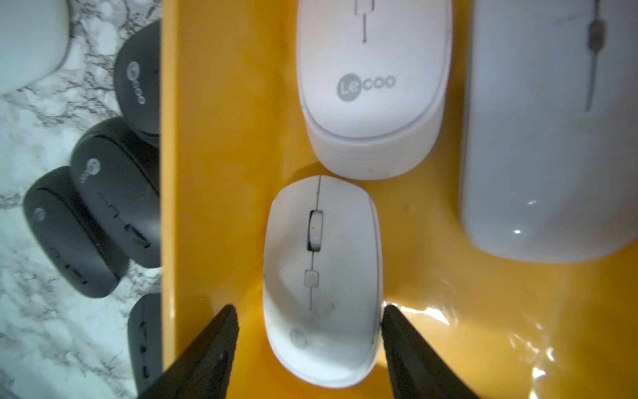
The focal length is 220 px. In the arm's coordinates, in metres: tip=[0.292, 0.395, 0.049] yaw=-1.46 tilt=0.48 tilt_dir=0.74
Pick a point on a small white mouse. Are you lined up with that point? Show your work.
Small white mouse: pixel (323, 276)
Spot straight below the gripper: (312, 322)
Offset right in the image ≈ 0.005 m
Offset up in the image ≈ 0.021 m
Image right, in the arm's axes = (cos(yaw), sin(yaw)) = (cos(-1.46), sin(-1.46)) = (0.111, -0.994)
Image up, in the arm's axes = (-sin(yaw), cos(yaw)) = (0.994, 0.111)
Move = offset right × image right + offset up × image up = 0.005 × (0.111, -0.994) + 0.021 × (0.994, 0.111) = (0.021, -0.003) m
Target = tip + move = (0.292, 0.395) + (0.021, -0.003) = (0.313, 0.392) m
Distance to move = √(0.021² + (-0.003)²) = 0.021 m
Lined up (within 0.02 m)? 0.021 ≥ 0.02, so no
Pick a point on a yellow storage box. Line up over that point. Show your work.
Yellow storage box: pixel (214, 172)
Spot straight below the gripper: (312, 322)
Offset right in the image ≈ -0.033 m
Offset up in the image ≈ 0.059 m
Image right, in the arm's axes = (cos(yaw), sin(yaw)) = (cos(-1.46), sin(-1.46)) = (0.111, -0.994)
Image up, in the arm's axes = (-sin(yaw), cos(yaw)) = (0.994, 0.111)
Move = offset right × image right + offset up × image up = -0.033 × (0.111, -0.994) + 0.059 × (0.994, 0.111) = (0.055, 0.039) m
Target = tip + move = (0.292, 0.395) + (0.055, 0.039) = (0.347, 0.434) m
Distance to move = √(0.055² + 0.039²) = 0.067 m
Lined up to begin with (within 0.02 m)? 0.067 ≥ 0.02, so no
